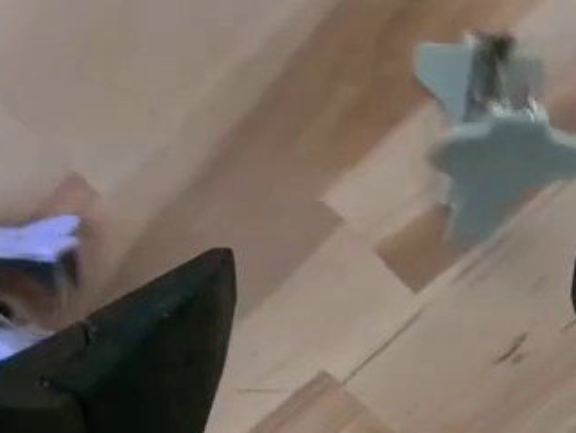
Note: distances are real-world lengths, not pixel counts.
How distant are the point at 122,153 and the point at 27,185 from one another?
3.1 cm

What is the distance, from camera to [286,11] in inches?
6.27

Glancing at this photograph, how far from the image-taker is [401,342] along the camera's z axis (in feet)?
0.628

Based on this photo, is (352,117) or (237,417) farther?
(237,417)

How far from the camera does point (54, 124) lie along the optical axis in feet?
0.579

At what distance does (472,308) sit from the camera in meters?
0.185

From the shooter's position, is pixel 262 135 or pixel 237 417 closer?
pixel 262 135

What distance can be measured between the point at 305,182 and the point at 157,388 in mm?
106

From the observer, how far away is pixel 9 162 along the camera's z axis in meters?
0.182

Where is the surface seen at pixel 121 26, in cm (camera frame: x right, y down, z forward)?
(-4.6, -5.3, 16.5)

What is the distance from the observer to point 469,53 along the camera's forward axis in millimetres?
158

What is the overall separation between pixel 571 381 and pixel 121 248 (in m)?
0.155

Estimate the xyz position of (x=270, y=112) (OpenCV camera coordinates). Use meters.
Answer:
(-0.005, -0.030, 0.169)

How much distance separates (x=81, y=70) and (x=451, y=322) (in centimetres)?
13.6

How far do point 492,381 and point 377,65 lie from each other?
11.3 centimetres

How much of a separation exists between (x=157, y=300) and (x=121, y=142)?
10.4 cm

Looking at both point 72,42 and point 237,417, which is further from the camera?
point 237,417

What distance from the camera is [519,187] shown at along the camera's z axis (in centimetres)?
16.6

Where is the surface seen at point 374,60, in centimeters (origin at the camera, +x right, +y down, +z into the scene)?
(2.5, -4.4, 16.1)

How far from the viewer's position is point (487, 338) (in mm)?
188

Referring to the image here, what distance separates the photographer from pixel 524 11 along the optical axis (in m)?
0.153
